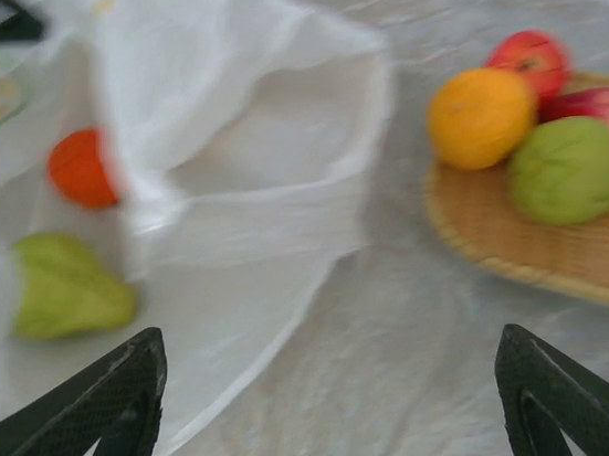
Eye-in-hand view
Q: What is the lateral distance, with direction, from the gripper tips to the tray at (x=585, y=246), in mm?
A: Right 169 mm.
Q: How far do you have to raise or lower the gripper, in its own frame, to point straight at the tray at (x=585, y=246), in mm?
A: Down 85 mm.
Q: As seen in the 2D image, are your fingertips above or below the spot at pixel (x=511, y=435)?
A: Above.
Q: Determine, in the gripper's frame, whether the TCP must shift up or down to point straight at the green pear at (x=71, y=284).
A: Down.
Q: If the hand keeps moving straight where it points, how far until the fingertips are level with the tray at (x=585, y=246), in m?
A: 0.172 m.
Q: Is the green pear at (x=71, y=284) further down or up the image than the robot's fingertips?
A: Up.
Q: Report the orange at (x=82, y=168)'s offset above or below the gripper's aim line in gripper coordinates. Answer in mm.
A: Down 52 mm.
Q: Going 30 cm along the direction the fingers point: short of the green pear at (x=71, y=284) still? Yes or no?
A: No.
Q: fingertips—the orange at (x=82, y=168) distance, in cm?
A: 29.4 cm.
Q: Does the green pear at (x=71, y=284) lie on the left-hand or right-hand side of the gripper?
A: Left.
